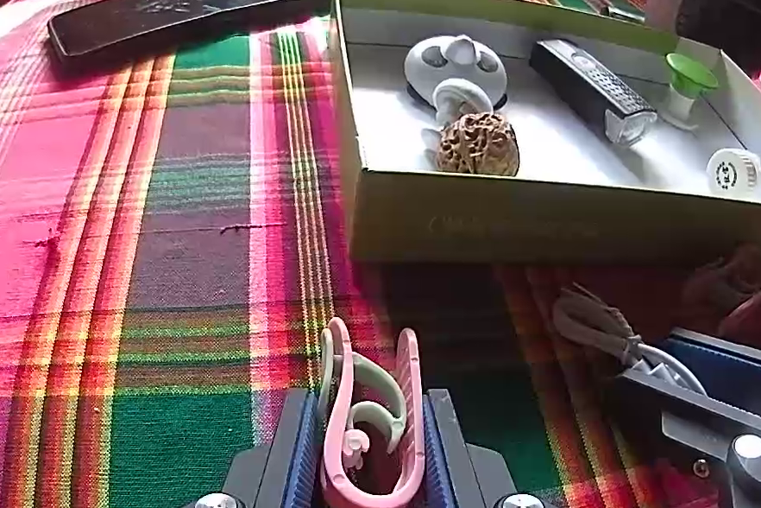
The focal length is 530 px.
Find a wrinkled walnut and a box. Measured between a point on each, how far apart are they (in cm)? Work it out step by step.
Wrinkled walnut: at (478, 142), depth ≈ 16.5 cm
Box: at (579, 200), depth ≈ 14.4 cm
Difference across the image ≈ 3.3 cm
Depth difference = 16.5 − 14.4 = 2.1 cm
Distance = √(difference across the image² + depth difference²) = √(3.3² + 2.1²) = 3.9 cm
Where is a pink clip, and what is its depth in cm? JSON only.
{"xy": [354, 504], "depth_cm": 9.9}
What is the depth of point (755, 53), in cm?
29.1
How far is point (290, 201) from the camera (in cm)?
17.5
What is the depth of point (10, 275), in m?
0.142
